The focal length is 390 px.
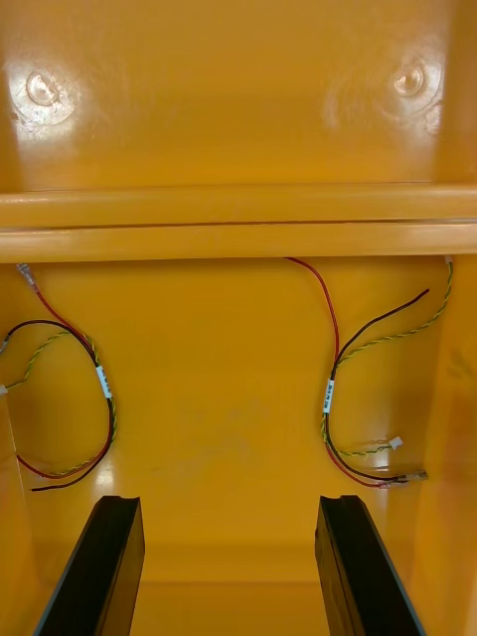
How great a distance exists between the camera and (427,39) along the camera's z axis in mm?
213

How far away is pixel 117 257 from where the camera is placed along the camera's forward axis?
0.184m

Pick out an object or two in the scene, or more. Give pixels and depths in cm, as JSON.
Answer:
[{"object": "small white tag", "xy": [329, 397], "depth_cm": 27.1}]

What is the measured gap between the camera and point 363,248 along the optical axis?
181 millimetres

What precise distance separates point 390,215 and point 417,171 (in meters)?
0.080

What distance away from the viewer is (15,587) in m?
0.288

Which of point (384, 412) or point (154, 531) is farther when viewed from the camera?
point (154, 531)

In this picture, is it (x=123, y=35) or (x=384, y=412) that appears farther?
(x=384, y=412)

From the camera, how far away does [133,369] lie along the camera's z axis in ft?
0.878

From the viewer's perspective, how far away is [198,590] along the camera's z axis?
12.25 inches

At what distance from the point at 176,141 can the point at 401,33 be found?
137mm

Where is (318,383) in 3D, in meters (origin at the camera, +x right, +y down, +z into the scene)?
(0.061, 0.045, 0.270)

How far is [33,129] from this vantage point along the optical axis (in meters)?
0.228

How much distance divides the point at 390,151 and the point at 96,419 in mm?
259

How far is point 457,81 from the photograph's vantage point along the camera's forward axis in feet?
0.719

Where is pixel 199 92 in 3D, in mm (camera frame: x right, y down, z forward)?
(-18, -128, 222)

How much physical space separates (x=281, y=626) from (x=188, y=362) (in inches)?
8.25
